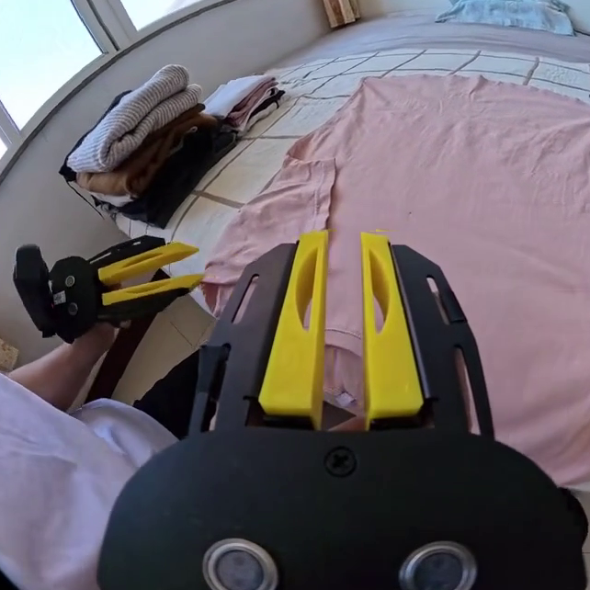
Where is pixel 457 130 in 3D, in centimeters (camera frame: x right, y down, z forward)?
(26.3, -27.6, 31.6)

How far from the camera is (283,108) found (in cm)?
65.9

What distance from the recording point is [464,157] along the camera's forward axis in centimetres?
28.3

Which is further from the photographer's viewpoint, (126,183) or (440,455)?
(126,183)

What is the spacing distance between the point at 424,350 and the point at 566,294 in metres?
0.236

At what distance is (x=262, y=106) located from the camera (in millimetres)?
660

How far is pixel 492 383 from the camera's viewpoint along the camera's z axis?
0.175 meters

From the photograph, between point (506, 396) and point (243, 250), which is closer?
point (506, 396)

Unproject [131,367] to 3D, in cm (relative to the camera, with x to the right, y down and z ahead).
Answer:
(-108.1, 48.1, 151.9)

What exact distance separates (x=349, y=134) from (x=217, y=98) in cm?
55.8

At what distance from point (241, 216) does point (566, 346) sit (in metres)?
0.465

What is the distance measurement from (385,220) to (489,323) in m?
0.174

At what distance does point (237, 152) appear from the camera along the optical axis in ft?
1.980

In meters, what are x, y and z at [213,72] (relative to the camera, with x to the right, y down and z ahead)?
(-0.550, -1.268, 1.140)

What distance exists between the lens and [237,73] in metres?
1.231

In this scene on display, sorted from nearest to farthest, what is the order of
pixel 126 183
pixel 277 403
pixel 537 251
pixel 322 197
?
pixel 277 403 → pixel 537 251 → pixel 322 197 → pixel 126 183

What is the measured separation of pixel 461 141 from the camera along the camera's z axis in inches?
11.80

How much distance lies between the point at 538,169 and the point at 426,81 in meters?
0.426

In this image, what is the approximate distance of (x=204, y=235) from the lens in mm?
476

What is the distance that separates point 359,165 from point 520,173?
0.802 feet

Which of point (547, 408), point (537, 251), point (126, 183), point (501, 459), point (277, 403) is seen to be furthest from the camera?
point (126, 183)

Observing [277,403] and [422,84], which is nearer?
[277,403]

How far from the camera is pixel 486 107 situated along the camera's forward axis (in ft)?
1.028
